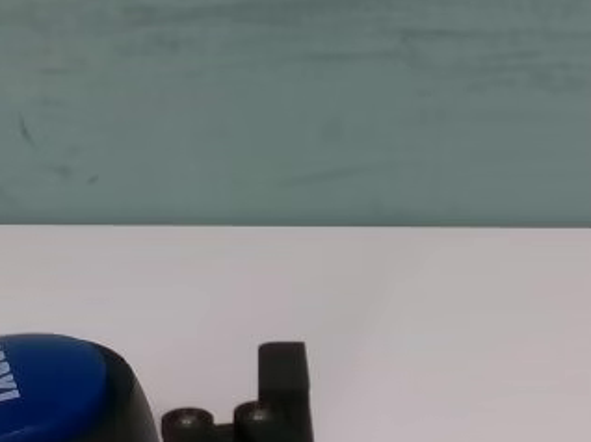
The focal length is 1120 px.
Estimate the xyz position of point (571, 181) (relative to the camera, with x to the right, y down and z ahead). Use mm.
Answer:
(116, -17, 481)

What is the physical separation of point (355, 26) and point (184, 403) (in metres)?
0.19

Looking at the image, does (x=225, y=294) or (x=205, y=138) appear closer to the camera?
(x=225, y=294)

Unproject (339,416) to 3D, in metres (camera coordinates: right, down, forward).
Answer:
(0.014, 0.062, 0.355)

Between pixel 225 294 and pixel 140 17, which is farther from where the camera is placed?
pixel 140 17

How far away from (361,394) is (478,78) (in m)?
0.17

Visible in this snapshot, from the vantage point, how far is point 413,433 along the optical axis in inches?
13.48

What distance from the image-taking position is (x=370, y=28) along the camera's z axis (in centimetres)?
47.5

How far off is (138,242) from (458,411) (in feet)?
0.67

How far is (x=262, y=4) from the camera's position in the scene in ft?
1.58

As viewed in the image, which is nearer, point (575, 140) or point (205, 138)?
point (575, 140)

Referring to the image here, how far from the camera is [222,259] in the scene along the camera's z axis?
48.4 centimetres

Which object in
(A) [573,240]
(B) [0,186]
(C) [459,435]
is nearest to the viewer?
(C) [459,435]

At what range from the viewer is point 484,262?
45.7 centimetres

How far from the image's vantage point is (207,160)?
1.689 feet

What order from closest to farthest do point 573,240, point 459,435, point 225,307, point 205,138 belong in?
point 459,435 → point 225,307 → point 573,240 → point 205,138

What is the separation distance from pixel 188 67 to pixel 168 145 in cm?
3.9

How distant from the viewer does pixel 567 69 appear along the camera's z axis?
0.46 metres

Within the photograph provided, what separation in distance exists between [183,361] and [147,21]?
0.17 metres

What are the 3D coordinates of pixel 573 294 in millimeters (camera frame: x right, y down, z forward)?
(103, 27, 423)

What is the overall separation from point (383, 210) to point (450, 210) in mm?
29

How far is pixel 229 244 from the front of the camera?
19.57 inches

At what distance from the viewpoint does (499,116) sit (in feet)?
1.56
